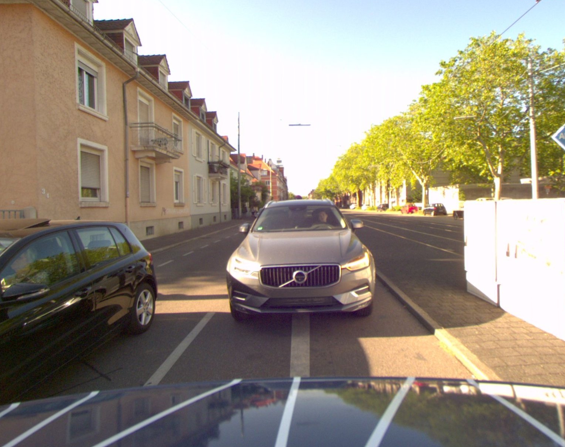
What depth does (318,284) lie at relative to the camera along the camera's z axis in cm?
391

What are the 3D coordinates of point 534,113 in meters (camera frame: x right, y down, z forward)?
(18.38, -7.99, 23.37)

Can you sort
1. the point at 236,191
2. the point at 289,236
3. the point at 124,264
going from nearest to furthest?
the point at 124,264 < the point at 289,236 < the point at 236,191

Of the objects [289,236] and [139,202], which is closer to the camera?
[289,236]

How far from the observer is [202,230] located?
22372mm

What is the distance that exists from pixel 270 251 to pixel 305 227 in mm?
2927

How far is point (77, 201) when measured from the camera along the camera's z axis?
1126 centimetres

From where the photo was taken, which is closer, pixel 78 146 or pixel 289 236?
pixel 289 236

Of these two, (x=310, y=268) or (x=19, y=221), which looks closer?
(x=310, y=268)

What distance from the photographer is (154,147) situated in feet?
47.7

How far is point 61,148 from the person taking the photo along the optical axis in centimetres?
1056

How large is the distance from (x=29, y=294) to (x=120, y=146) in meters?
12.2

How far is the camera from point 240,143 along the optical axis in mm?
38650

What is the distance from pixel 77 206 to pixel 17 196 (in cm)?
183

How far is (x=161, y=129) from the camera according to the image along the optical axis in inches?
701

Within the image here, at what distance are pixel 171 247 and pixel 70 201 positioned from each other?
167 inches

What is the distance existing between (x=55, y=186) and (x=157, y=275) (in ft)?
14.7

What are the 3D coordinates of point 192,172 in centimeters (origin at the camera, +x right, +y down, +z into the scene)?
(-599, -342, 2291)

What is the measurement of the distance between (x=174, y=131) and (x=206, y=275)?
44.8 ft

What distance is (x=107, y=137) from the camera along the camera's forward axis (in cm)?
1296

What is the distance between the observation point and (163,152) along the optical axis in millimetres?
15554

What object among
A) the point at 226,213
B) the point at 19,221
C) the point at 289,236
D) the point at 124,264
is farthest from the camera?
the point at 226,213

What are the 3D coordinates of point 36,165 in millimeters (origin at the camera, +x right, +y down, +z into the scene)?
(-6774, -1617, 9575)
